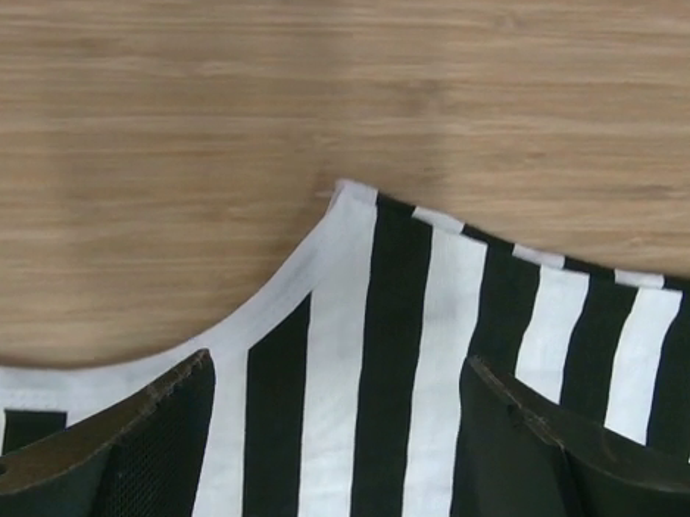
**What's the z-distance of pixel [91, 143] from the camera? (Unit: centimetres) Number only.**
18.4

**Which is the more faraway one, pixel [443, 514] or pixel [565, 463]?**
pixel [443, 514]

**How much distance separates the camera from pixel [455, 417]? (Unit: centimetres) Number only.**
20.7

**Please tell me the depth of pixel [475, 167] as seen from the camera. (Unit: centimetres) Number only.**
19.7

**For this image, determine the depth of pixel [94, 230]. (Unit: centimetres) Number only.**
18.7

**9cm — is pixel [321, 267] closer than that to the camera? True or false?**
False.

**How far would I have to move to get from pixel [475, 167] to pixel [321, 267] in a straight line? (Unit: centimetres) Number only.**
6.2

